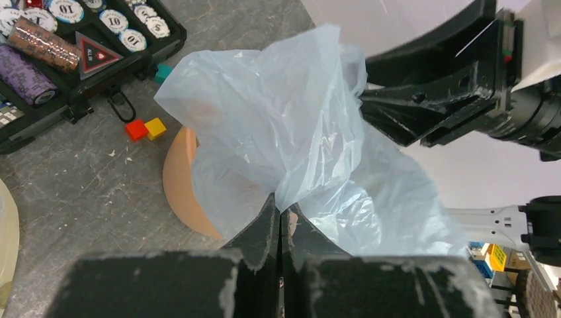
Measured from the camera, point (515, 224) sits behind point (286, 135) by 29 cm.
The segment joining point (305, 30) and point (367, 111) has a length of 59 cm.
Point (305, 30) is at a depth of 75 cm.
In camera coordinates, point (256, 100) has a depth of 15 cm.
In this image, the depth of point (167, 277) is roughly 3 cm.
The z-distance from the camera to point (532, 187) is 67 cm.
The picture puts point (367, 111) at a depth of 25 cm.
